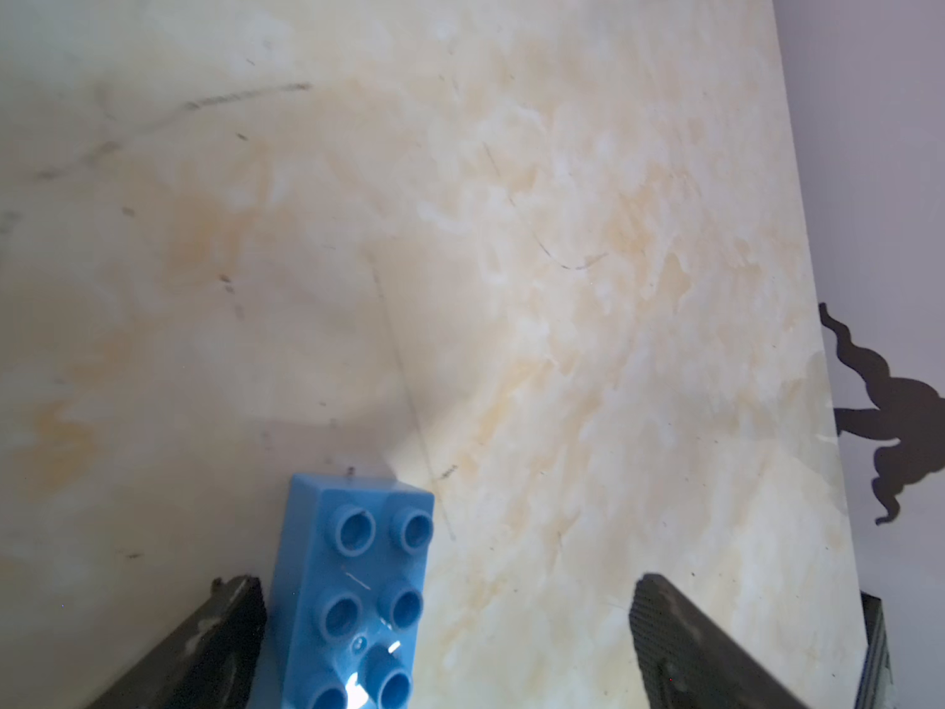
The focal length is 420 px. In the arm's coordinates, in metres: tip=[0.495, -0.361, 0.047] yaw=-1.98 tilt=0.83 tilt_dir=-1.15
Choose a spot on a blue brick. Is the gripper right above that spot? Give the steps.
Blue brick: pixel (346, 600)
Going straight down, the gripper lands at: (425, 592)
Error right in the image ≈ -0.020 m
Error up in the image ≈ 0.002 m
Image right, in the arm's axes = (cos(yaw), sin(yaw)) = (cos(-1.98), sin(-1.98)) = (-0.398, -0.917)
Image up, in the arm's axes = (-sin(yaw), cos(yaw)) = (0.917, -0.398)
Move = error right · image right + error up · image up = -0.020 · (-0.398, -0.917) + 0.002 · (0.917, -0.398) = (0.010, 0.018) m
Goal = tip + move = (0.495, -0.361) + (0.010, 0.018) = (0.505, -0.343) m
Distance to move = √(0.010² + 0.018²) = 0.021 m
Lined up (within 0.02 m)? 0.021 ≥ 0.02, so no
